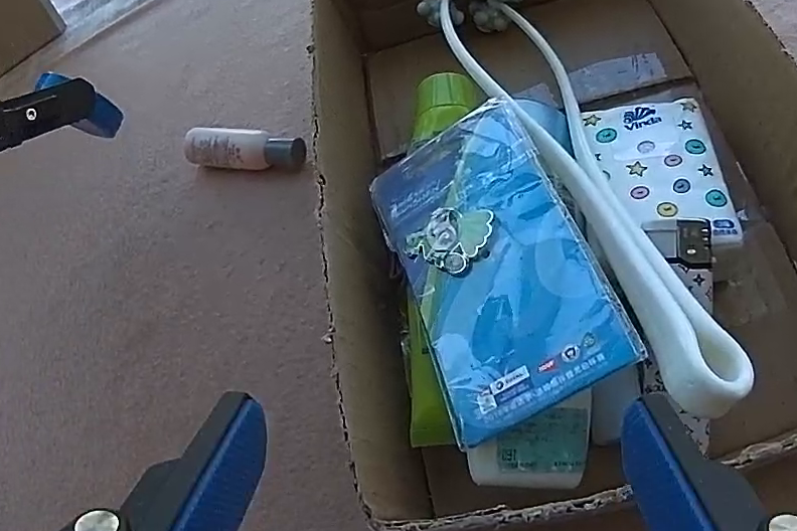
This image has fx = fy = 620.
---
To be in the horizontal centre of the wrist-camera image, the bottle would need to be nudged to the right.
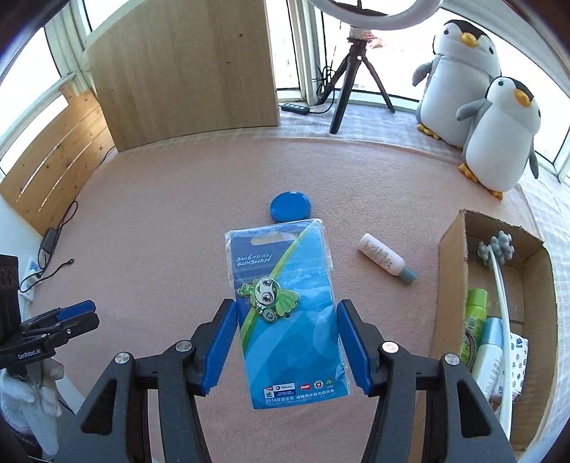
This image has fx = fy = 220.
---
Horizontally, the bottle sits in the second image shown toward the right.
